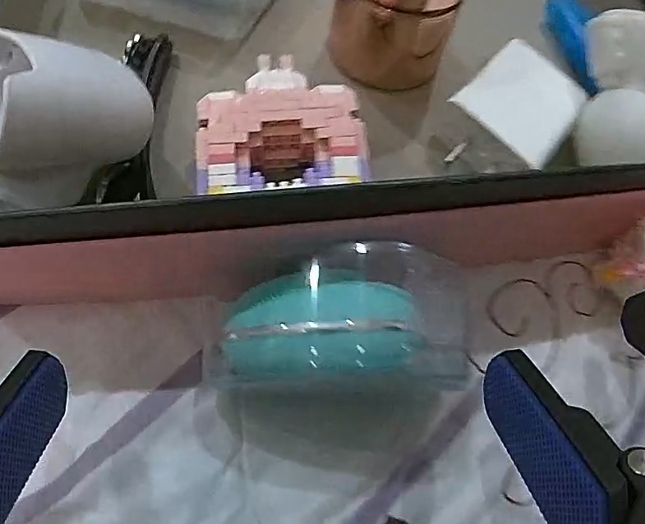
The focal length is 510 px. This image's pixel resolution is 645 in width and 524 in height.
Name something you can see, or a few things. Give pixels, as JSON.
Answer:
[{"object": "clear plastic box", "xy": [337, 326]}]

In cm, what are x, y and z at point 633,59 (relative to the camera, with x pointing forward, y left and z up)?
(14.0, -10.9, 6.5)

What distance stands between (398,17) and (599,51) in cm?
7.4

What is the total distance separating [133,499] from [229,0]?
0.559ft

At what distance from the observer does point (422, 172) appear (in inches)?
6.83

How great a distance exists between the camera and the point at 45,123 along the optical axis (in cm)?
10.4

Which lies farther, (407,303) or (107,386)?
(107,386)

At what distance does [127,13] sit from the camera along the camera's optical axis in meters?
0.188

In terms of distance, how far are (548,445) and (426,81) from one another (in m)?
0.144

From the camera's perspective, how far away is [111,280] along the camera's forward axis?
13.1 centimetres

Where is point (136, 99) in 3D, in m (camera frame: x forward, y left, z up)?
(0.132, 0.053, 0.046)

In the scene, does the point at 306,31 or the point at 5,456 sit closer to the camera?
the point at 5,456

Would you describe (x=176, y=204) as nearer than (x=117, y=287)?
Yes

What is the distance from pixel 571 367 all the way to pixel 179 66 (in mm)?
181

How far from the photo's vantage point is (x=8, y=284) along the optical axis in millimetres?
126

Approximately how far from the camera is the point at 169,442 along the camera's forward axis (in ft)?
0.446

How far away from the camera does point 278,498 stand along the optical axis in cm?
13.4

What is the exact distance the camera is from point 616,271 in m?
0.150
